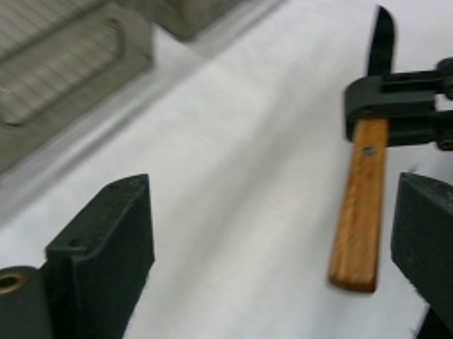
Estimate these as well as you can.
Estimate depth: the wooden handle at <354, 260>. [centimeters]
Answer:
13.4
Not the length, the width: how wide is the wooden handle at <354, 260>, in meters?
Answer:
0.014
